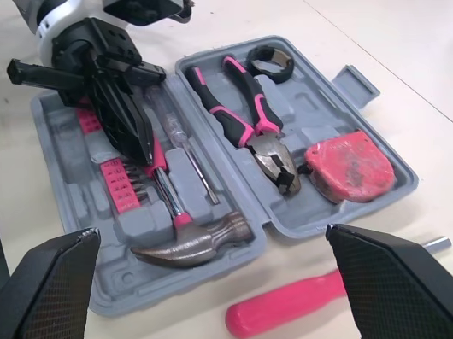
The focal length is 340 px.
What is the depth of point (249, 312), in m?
0.195
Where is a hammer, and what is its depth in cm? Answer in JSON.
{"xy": [188, 242], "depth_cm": 21.4}
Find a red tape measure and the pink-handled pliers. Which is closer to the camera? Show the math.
Red tape measure: at (350, 167), depth: about 24.6 cm
Pink-handled pliers: at (267, 114), depth: about 27.4 cm
Depths: 24.6 < 27.4
Answer: red tape measure
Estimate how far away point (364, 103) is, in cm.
27.6
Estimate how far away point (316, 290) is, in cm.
20.4
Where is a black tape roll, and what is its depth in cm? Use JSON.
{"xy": [273, 62], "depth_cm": 32.7}
